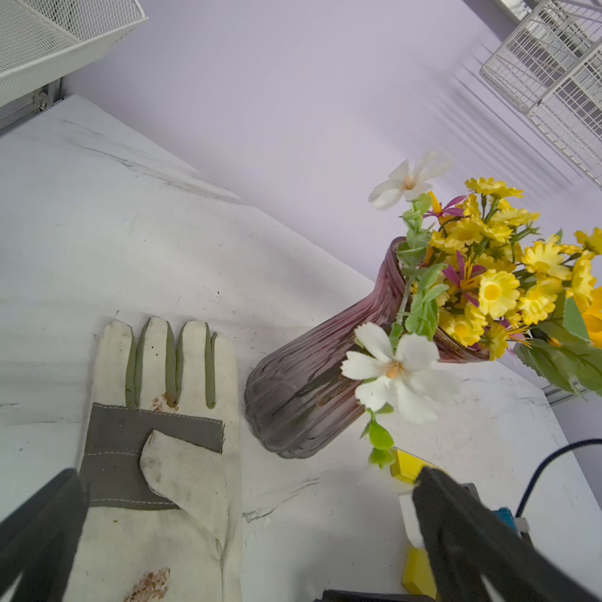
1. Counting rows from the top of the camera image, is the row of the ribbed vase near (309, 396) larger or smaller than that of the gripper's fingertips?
smaller
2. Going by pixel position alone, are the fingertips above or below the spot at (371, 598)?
above
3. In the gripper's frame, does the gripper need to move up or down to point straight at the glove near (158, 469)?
down
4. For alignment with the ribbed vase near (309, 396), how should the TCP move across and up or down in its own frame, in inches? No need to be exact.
right by 2 in, then down by 5 in
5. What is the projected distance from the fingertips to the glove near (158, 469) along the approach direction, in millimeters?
about 125 mm
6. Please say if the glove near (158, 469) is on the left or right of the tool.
left
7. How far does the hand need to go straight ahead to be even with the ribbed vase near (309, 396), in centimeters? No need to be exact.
about 17 cm
